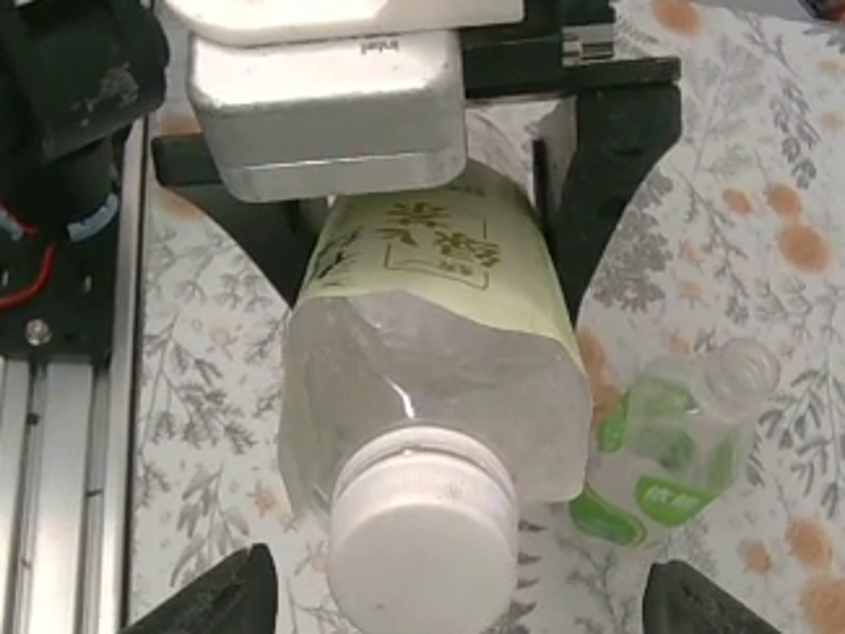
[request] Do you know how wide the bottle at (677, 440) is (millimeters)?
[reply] 63 mm
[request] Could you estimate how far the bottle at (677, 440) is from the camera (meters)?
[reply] 0.46 m
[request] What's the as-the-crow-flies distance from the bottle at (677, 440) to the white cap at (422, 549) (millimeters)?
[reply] 319 mm
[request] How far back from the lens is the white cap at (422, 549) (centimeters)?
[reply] 15 cm
